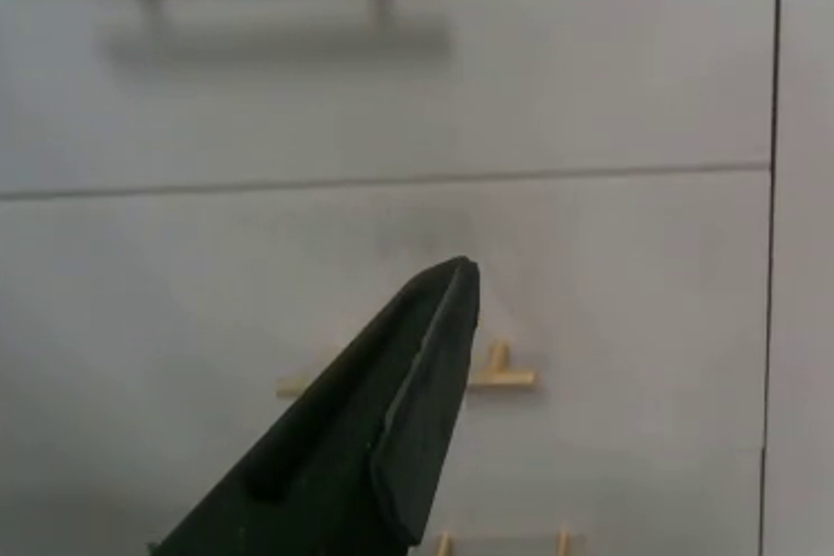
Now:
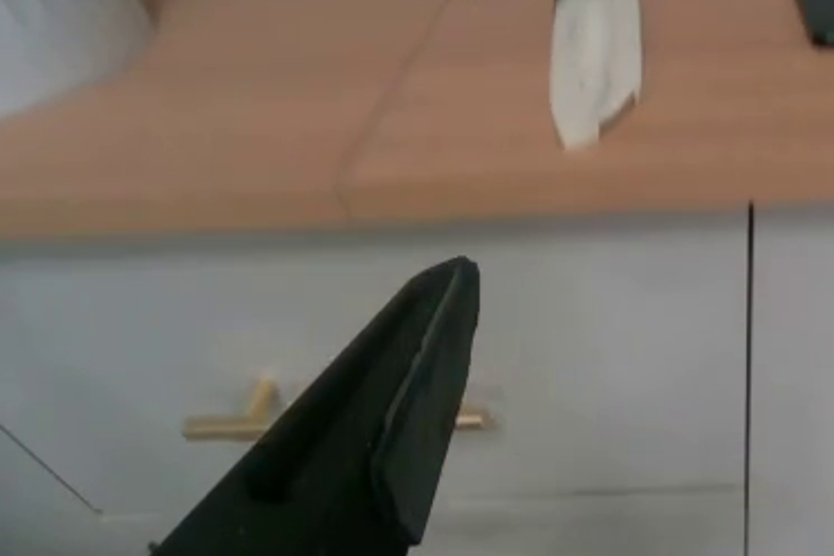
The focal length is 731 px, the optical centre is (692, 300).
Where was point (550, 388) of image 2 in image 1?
[511, 22]
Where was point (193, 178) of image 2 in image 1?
out of view
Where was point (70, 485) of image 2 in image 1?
out of view
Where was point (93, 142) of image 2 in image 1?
out of view
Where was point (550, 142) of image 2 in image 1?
out of view
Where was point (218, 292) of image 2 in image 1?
out of view
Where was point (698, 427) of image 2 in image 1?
[709, 118]
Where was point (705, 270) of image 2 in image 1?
out of view
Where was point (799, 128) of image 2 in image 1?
out of view
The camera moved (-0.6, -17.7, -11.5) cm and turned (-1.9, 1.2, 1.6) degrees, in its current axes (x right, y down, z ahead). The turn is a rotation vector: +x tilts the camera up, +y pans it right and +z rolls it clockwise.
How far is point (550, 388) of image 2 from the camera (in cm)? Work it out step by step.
Same point in image 1: (511, 22)
Lens distortion: small
Without the rotation = (511, 22) rotated by (1.9, -1.2, -1.6) degrees = (484, -2)
Parallax in y = -2 - 388 = -390 px
Pixels from centre = -2 - 300 = -302 px
Depth = (focal length × move down - pixels from centre × move ahead) / parallax = (731 × (-17.7) - (-302) × (-11.5)) / (-390) = (-12938.7 - 3473) / (-390) = -16411.7 / (-390) = 42.1 cm
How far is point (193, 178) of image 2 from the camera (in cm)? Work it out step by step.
Same point in image 1: out of view, so can't triangulate
Estimated depth ≈ 28.6 cm
